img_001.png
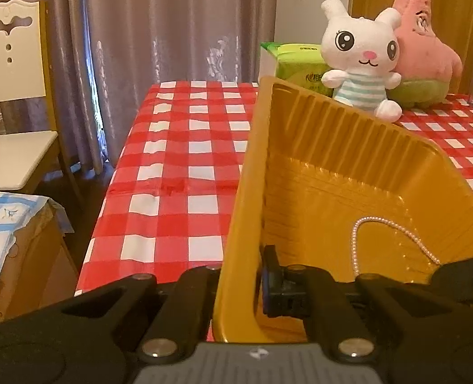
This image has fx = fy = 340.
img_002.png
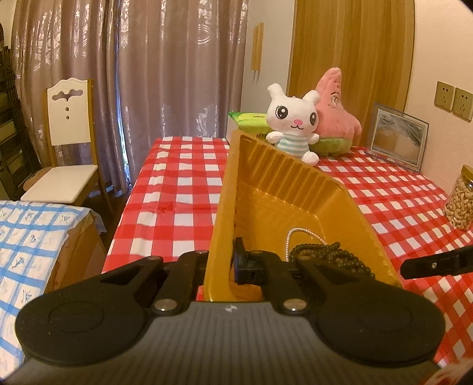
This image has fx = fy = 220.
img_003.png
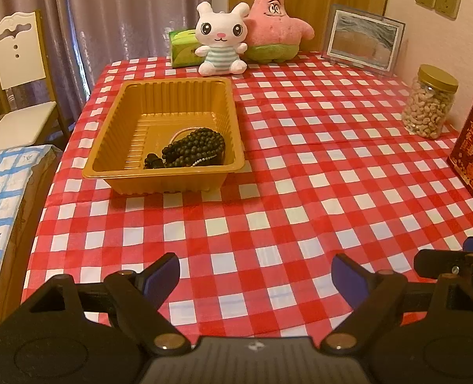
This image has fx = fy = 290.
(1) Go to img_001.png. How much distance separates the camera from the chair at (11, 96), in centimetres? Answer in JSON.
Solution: {"answer_cm": 108.3}
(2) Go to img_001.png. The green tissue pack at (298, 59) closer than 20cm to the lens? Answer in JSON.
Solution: {"answer": false}
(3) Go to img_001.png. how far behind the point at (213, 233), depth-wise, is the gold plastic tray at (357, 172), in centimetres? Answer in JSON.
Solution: {"answer_cm": 4.6}
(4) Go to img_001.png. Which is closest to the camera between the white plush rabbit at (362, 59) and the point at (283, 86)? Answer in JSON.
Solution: {"answer": "point at (283, 86)"}
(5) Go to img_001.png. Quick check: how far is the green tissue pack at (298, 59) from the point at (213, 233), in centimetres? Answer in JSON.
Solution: {"answer_cm": 32.0}
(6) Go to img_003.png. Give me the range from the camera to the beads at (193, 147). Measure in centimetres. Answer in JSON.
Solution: {"answer_cm": 41.4}
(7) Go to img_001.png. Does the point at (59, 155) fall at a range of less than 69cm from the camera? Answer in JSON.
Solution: {"answer": false}
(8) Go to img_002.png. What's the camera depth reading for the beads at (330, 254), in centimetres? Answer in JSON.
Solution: {"answer_cm": 22.7}
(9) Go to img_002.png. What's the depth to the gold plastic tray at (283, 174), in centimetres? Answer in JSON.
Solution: {"answer_cm": 31.8}
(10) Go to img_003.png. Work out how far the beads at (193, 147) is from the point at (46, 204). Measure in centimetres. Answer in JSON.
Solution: {"answer_cm": 25.4}
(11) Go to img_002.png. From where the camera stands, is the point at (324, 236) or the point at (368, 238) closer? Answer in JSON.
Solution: {"answer": "point at (368, 238)"}
